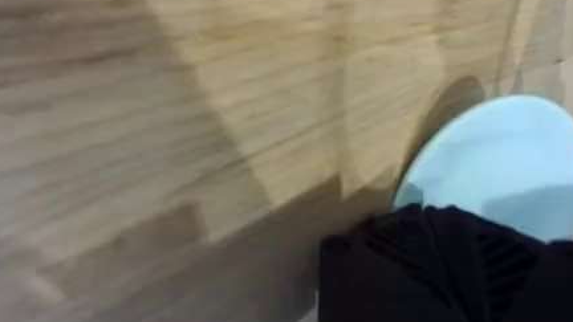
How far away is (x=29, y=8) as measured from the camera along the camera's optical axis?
3.07 inches

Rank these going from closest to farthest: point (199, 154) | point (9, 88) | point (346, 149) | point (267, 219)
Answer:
point (9, 88) < point (199, 154) < point (267, 219) < point (346, 149)

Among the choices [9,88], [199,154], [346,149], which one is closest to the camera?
[9,88]

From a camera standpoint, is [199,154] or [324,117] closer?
[199,154]

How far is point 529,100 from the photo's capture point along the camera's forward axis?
0.198 meters

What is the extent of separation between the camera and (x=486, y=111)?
197 mm

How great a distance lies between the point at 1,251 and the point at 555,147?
209 millimetres

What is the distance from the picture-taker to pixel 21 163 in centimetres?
8.3

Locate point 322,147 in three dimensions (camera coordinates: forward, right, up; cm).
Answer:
(15.0, 1.1, 0.4)

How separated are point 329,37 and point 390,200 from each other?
3.31 inches

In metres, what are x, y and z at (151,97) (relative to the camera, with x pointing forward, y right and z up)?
(0.099, -0.027, 0.013)

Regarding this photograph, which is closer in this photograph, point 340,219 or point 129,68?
point 129,68

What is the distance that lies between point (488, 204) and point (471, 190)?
0.038 feet

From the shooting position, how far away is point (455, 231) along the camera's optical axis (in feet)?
0.518

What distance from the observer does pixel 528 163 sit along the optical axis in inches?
8.24

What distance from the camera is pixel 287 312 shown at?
6.36 inches

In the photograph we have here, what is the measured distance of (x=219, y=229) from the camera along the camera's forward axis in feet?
0.410

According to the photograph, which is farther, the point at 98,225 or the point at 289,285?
the point at 289,285

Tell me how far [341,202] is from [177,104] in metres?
0.081

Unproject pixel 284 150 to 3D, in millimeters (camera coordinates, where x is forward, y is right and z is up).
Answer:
(136, 0, 3)

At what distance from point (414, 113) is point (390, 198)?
0.116 ft

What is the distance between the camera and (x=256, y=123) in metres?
0.124

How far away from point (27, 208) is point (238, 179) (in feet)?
0.167
